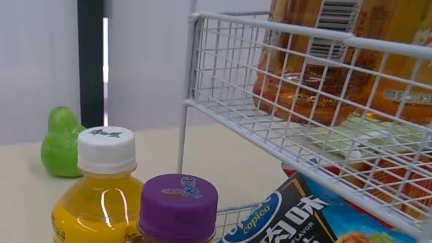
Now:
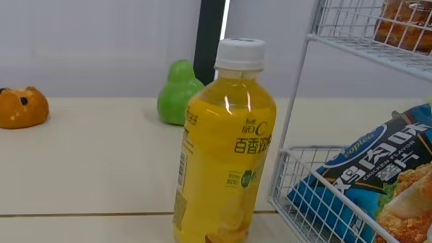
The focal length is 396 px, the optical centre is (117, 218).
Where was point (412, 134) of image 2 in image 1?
[309, 212]
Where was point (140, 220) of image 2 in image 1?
out of view
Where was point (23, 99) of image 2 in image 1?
out of view
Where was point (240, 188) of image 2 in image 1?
out of view
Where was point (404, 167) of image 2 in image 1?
out of view
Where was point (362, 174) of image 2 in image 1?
out of view
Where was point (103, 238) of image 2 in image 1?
out of view
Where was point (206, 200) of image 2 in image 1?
out of view
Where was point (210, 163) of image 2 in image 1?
out of view
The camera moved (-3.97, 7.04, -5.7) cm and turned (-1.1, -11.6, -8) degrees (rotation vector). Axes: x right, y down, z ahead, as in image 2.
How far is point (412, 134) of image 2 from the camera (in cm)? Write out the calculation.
Match in image 1: (309, 212)
Lens distortion: small
Corrected for the turn = (309, 212) rotated by (1.1, 11.6, 8) degrees = (420, 240)
Shift in y = 240 - 134 = 106 px
Pixels from centre = 240 - 218 = 22 px
Depth = (focal length * move down - pixels from centre * move ahead) / shift = (396 * 7.04 - 22 * (-5.7)) / 106 = (2787.84 - (-125.4)) / 106 = 2913.24 / 106 = 27.5 cm
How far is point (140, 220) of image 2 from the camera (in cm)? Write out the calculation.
Match in image 1: out of view, so can't triangulate
Estimated depth ≈ 35.4 cm
